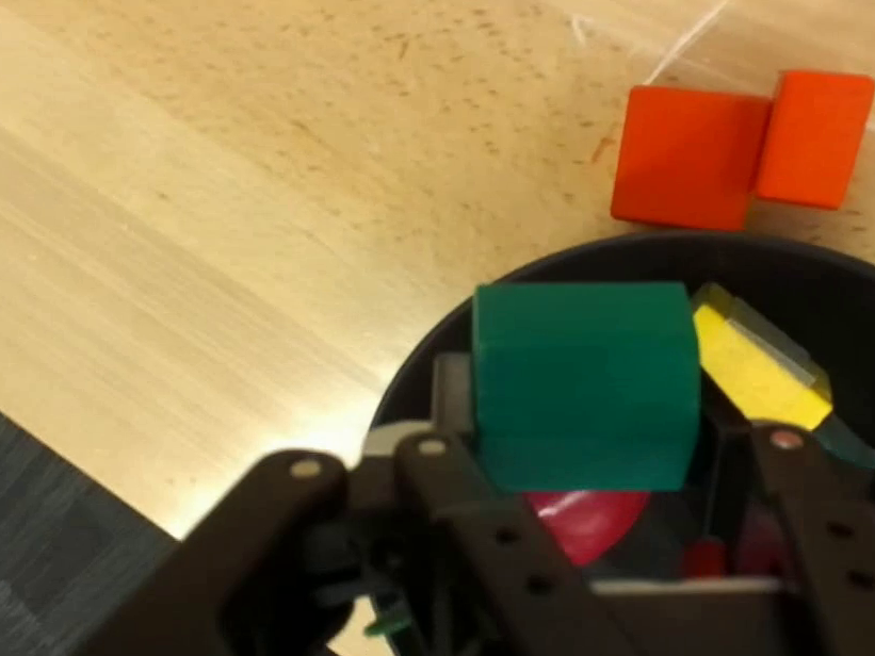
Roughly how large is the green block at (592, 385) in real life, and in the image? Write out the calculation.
Physical size ≈ 4.2 cm
Edge pixels: (474, 387), (699, 385)
Size in pixels = sqrt((699 - 474)^2 + (387 - 385)^2) = 225 px
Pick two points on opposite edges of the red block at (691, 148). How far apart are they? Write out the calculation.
Physical size ≈ 3.2 cm
Edge pixels: (679, 226), (700, 91)
Size in pixels = sqrt((700 - 679)^2 + (226 - 91)^2) = 137 px
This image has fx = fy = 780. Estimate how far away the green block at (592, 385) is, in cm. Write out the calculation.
Distance from the camera = focal length * physical size / size in pixels = 780 * 4.2 / 225 = 14.6 cm
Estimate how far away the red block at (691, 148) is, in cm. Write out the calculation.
Distance from the camera = focal length * physical size / size in pixels = 780 * 3.2 / 137 = 18.2 cm
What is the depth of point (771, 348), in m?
0.190
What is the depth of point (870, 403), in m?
0.204
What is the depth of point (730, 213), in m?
0.195
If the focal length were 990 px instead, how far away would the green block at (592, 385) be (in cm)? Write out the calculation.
Distance from the camera = focal length * physical size / size in pixels = 990 * 4.2 / 225 = 18.5 cm
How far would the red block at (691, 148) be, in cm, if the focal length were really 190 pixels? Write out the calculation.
Distance from the camera = focal length * physical size / size in pixels = 190 * 3.2 / 137 = 4.4 cm
